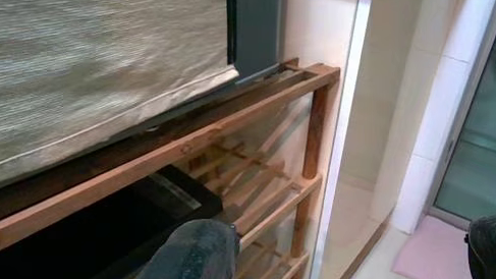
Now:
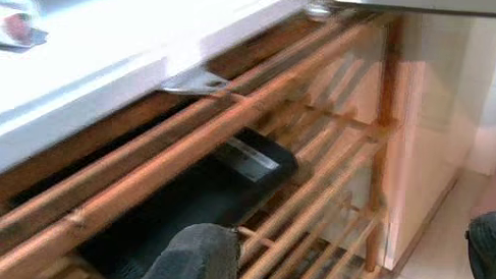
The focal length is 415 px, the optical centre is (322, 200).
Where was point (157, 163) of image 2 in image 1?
[85, 189]
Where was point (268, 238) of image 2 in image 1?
hidden
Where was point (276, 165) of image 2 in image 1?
[201, 206]
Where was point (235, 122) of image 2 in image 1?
[164, 161]
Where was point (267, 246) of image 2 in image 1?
out of view
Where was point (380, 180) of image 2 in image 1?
[304, 229]
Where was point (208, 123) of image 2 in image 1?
[138, 159]
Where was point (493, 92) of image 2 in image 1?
[415, 159]
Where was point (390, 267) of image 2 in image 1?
out of view
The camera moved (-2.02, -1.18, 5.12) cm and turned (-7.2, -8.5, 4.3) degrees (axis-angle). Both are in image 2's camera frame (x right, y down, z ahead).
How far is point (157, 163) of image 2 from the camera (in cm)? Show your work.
In image 1: (85, 189)
Lens distortion: small
Without the rotation = (85, 189) rotated by (7.2, 8.5, -4.3) degrees = (157, 154)
Parallax in y = 154 − 163 = -9 px, too small to triangulate
Estimated depth ≈ 27.6 cm
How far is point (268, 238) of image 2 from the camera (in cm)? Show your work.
In image 1: hidden, so can't triangulate
Estimated depth ≈ 51.1 cm
